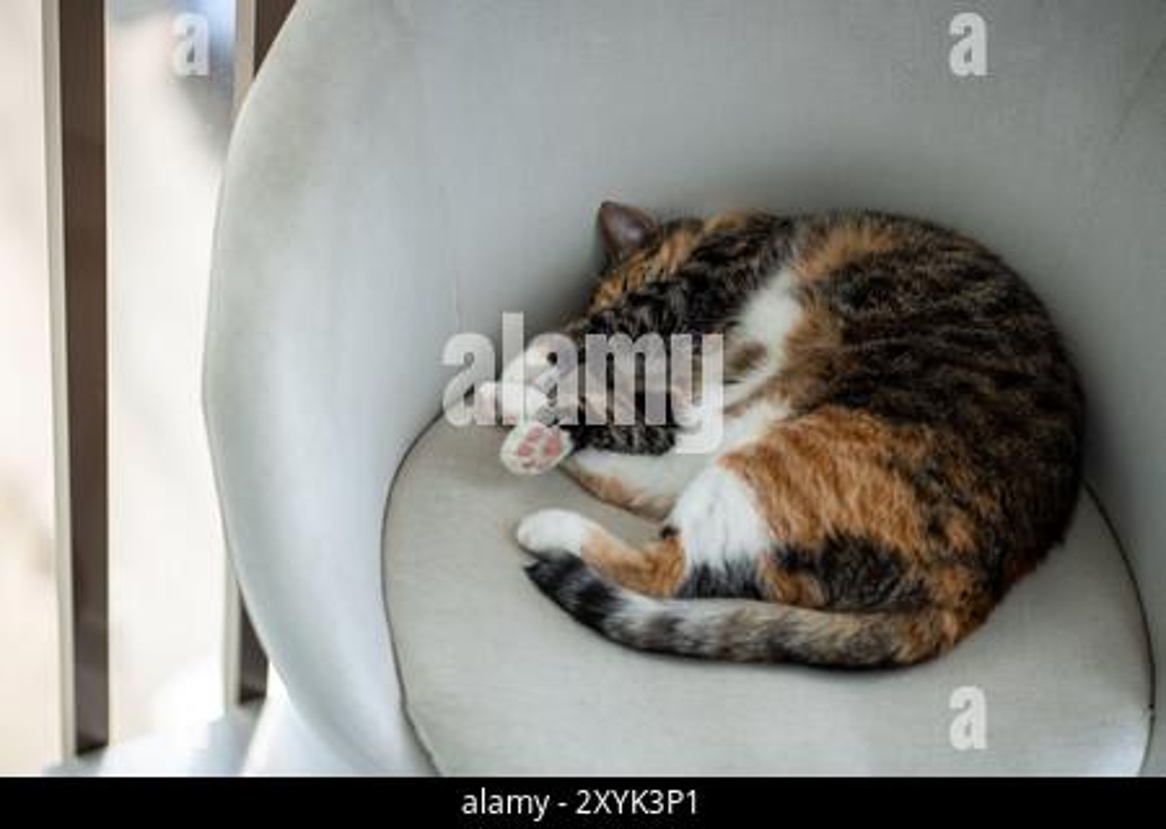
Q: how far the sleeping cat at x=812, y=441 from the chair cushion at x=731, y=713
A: 0.6 ft.
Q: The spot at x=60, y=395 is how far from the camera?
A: 4.9 ft.
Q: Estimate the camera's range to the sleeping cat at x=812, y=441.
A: 4.3 ft.
